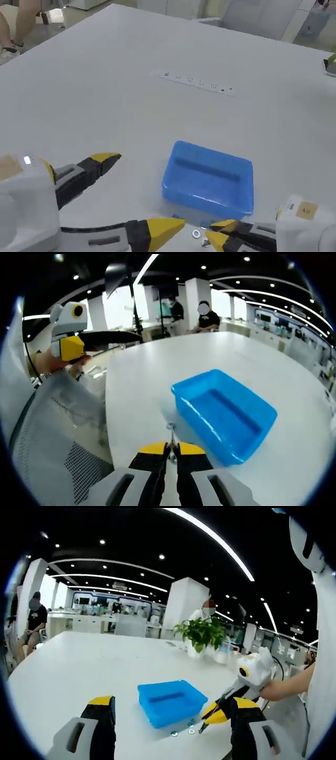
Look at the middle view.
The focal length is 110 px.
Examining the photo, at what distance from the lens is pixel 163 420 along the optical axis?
206 millimetres

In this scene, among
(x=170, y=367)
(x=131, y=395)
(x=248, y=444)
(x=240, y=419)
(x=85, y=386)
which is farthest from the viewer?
(x=85, y=386)

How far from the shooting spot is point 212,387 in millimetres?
251

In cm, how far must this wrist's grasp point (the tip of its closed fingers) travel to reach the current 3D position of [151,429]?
7.8

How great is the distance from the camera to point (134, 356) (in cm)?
51.4

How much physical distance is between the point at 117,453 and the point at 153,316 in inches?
175.81

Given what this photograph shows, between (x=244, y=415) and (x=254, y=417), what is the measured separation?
2.4cm

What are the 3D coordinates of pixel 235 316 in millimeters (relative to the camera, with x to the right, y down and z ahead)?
(3269, -3627, 4059)

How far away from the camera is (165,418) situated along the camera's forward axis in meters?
0.210

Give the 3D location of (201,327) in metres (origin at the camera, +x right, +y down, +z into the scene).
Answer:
(0.619, -1.202, 1.934)

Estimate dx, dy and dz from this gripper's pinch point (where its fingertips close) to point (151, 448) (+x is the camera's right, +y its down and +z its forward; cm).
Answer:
(-2.0, -0.9, -4.1)

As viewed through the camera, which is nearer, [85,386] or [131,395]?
[131,395]

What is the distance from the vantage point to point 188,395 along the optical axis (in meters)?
0.227

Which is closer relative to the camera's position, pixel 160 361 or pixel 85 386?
pixel 160 361

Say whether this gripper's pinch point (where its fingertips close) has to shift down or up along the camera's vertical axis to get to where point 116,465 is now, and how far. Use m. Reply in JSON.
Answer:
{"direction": "down", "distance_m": 0.066}

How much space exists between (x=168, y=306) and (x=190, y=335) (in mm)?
1193

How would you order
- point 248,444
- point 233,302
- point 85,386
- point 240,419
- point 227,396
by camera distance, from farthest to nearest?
point 233,302, point 85,386, point 227,396, point 240,419, point 248,444

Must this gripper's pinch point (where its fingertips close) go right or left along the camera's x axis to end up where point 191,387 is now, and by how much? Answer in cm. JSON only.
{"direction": "right", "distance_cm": 3.8}

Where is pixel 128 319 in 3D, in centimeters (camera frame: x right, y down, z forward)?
(-31.6, -51.5, 67.8)

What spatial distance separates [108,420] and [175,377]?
212mm

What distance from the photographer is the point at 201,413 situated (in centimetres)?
20.7

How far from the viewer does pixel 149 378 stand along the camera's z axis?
332 millimetres

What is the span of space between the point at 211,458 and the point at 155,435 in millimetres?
102

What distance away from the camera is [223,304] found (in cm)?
364.4

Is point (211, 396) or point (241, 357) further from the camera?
point (241, 357)

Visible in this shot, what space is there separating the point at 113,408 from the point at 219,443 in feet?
0.773

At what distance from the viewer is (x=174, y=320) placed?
1.982 m
